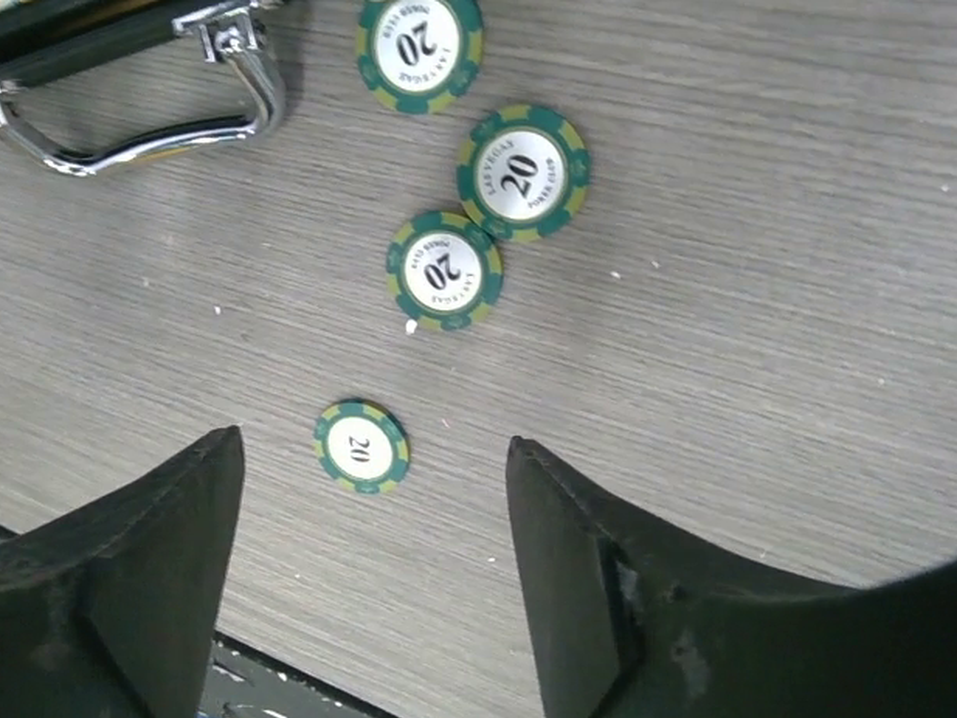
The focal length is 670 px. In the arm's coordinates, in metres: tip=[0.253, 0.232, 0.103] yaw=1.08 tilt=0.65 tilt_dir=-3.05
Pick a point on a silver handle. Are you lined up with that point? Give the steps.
Silver handle: pixel (236, 45)
Going straight down, the gripper lands at: (478, 338)
Offset right in the image ≈ -0.065 m
Offset up in the image ≈ 0.090 m
Image right, in the arm's axes = (cos(yaw), sin(yaw)) = (cos(1.08), sin(1.08)) = (0.471, 0.882)
Image up, in the arm's axes = (-sin(yaw), cos(yaw)) = (-0.882, 0.471)
Move = offset right · image right + offset up · image up = -0.065 · (0.471, 0.882) + 0.090 · (-0.882, 0.471) = (-0.110, -0.015) m
Target = tip + move = (0.253, 0.232) + (-0.110, -0.015) = (0.143, 0.217) m
Length of the move = √((-0.110)² + (-0.015)²) = 0.111 m
Lined up (within 0.02 m)? 0.111 ≥ 0.02, so no
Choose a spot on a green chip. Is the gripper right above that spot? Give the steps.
Green chip: pixel (523, 155)
Going straight down, the gripper lands at: (478, 338)
Offset right in the image ≈ 0.012 m
Offset up in the image ≈ 0.060 m
Image right, in the arm's axes = (cos(yaw), sin(yaw)) = (cos(1.08), sin(1.08)) = (0.471, 0.882)
Image up, in the arm's axes = (-sin(yaw), cos(yaw)) = (-0.882, 0.471)
Move = offset right · image right + offset up · image up = 0.012 · (0.471, 0.882) + 0.060 · (-0.882, 0.471) = (-0.047, 0.039) m
Target = tip + move = (0.253, 0.232) + (-0.047, 0.039) = (0.206, 0.271) m
Length of the move = √((-0.047)² + 0.039²) = 0.061 m
Lined up (within 0.02 m)? 0.061 ≥ 0.02, so no
